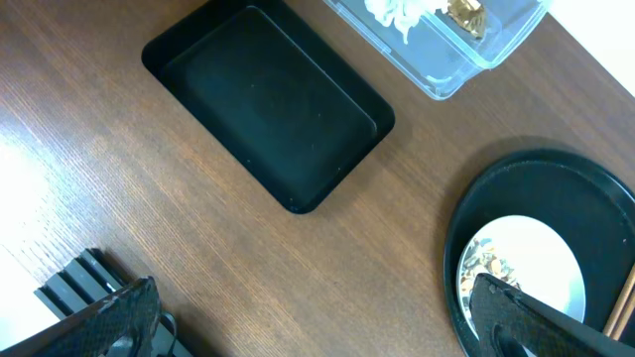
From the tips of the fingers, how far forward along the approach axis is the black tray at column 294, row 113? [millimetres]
About 350 millimetres.
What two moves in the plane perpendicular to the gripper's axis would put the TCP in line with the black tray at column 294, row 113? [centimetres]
3.2 centimetres to the left / 3.9 centimetres down.
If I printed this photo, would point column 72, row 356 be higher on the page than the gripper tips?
No.
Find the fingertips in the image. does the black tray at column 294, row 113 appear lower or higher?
Higher.
